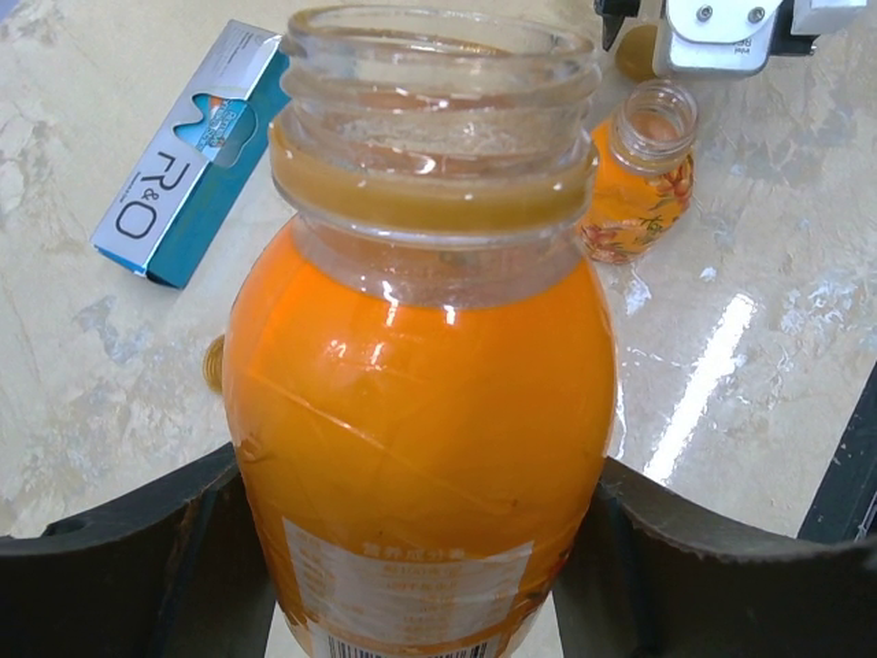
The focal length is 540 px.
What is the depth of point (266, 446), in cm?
7.6
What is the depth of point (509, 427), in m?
0.070
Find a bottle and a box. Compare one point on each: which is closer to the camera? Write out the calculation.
Bottle: pixel (644, 143), depth: about 24.4 cm
Box: pixel (169, 211), depth: about 34.1 cm
Compare the depths: 24.4 < 34.1
Closer to the camera: bottle
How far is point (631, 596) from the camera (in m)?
0.074
